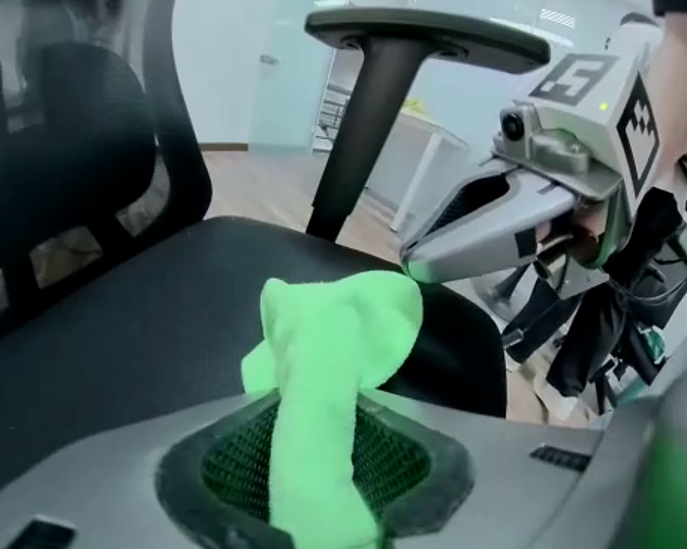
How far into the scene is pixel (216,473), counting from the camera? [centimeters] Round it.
5 centimeters from the camera.
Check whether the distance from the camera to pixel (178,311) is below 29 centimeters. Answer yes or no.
Yes.
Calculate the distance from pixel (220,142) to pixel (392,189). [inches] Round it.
Roughly 76 inches in a straight line.
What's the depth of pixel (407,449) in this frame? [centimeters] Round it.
Approximately 6 centimeters.
